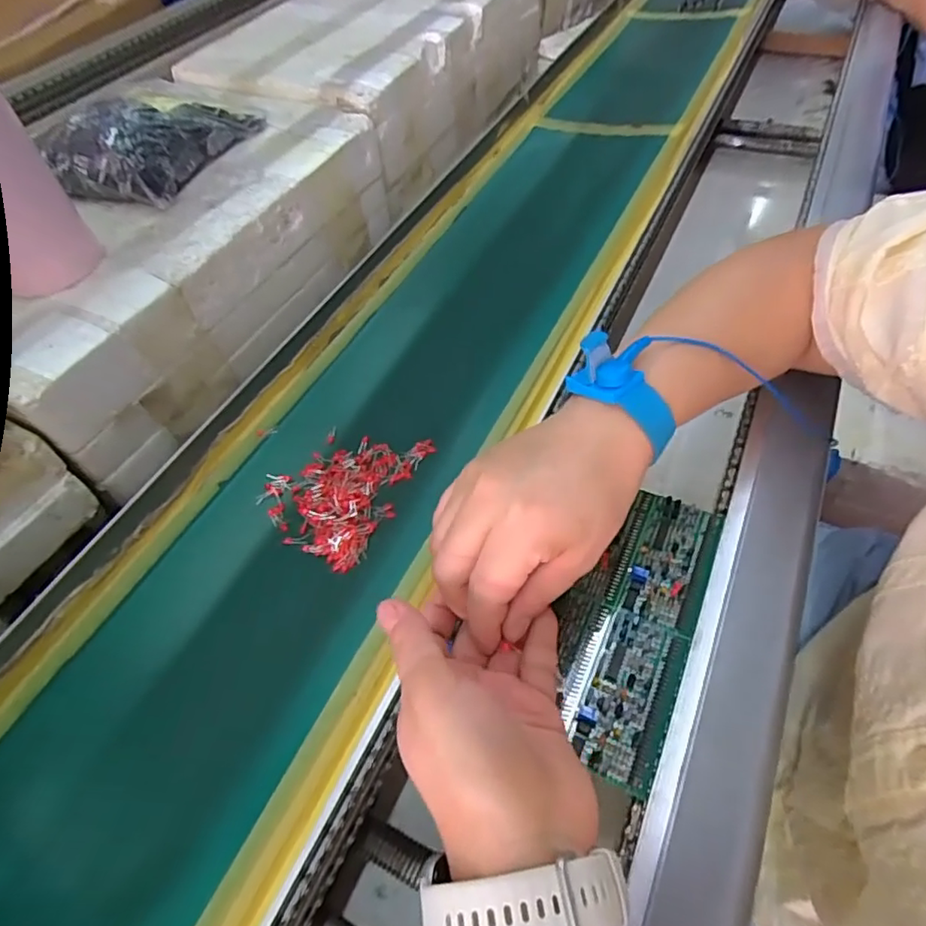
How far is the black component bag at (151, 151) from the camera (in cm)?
55.1
